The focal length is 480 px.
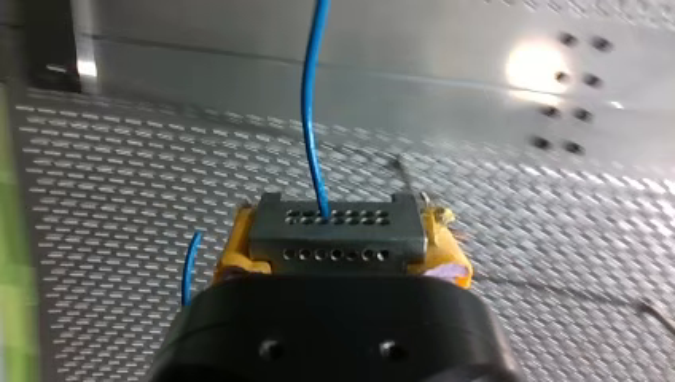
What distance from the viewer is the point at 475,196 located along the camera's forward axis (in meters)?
0.490

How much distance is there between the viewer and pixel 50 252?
527 mm

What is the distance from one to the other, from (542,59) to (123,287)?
1.619 feet

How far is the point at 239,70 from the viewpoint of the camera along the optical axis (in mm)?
449

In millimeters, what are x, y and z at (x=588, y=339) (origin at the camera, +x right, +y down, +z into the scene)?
(282, 154, 546)

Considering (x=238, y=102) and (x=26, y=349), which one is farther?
(x=26, y=349)

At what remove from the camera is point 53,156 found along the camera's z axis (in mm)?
486

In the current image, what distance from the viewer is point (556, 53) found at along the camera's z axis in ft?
1.434

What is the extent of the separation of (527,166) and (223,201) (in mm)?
310

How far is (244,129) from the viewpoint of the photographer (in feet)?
1.544

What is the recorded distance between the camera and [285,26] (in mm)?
434

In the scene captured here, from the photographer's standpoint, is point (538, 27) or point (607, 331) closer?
point (538, 27)

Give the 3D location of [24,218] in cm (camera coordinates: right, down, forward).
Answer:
(-33.6, 1.5, 51.3)

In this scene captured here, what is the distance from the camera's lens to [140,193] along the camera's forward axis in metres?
0.497

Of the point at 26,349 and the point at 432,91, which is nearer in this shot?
the point at 432,91

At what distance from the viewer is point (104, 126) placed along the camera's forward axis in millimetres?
472

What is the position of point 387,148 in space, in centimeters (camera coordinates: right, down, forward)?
(4.8, -5.5, 47.4)

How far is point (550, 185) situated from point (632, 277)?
0.479ft

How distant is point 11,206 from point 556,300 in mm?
594

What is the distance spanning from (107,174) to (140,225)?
62 mm

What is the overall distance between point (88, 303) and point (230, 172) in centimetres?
23.6
